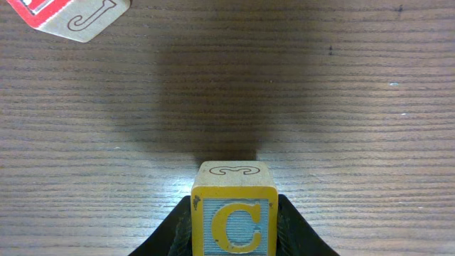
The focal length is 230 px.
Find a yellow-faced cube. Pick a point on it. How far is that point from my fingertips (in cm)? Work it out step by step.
Where the fingertips would meet: pixel (226, 210), depth ≈ 9.5 cm
Yellow-faced cube: pixel (234, 192), depth ≈ 7.5 cm
Forward = object depth − fingertip depth = 7.5 − 9.5 = -2.0 cm
Right of the fingertips ≈ 0.3 cm
Down from the fingertips ≈ -1.3 cm
Straight-line distance = √(forward² + right² + down²) = √((-2.0)² + 0.3² + (-1.3)²) = 2.4 cm
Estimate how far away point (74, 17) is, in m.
0.084
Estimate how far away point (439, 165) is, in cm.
12.9
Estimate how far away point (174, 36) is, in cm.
10.8
